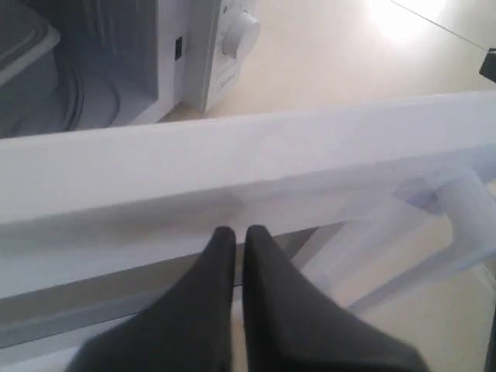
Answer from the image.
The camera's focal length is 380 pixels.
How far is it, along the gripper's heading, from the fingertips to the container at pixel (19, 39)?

19.1 cm.

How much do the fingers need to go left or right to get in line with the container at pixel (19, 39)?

16.5 cm left.

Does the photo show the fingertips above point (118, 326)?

Yes.

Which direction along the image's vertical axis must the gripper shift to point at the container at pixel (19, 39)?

Up.

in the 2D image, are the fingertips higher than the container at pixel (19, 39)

No.

